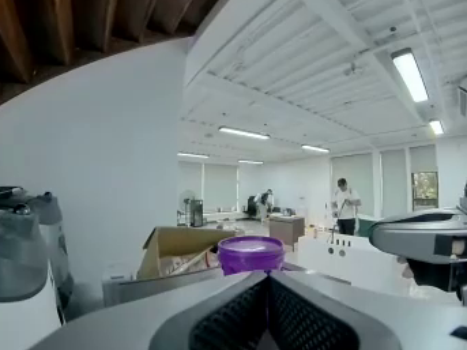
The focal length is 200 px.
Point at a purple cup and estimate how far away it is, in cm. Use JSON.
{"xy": [252, 255], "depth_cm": 43.0}
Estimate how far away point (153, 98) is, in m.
1.498
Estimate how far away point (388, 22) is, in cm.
152.1
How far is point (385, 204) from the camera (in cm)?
513.7
